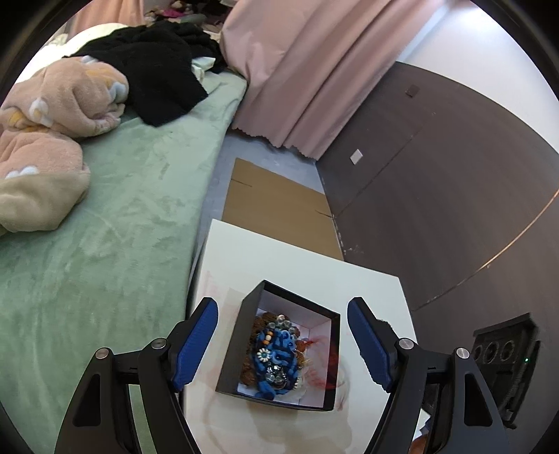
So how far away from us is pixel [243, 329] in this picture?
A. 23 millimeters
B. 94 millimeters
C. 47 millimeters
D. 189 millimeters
D.
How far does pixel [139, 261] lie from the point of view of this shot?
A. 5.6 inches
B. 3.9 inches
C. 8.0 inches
C.
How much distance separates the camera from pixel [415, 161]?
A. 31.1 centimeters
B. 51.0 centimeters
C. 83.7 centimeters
C.
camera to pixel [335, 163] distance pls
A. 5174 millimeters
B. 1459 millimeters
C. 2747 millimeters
B.
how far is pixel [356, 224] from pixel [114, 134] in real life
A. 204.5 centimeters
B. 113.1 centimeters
B.
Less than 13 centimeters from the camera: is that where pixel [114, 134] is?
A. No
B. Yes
A.
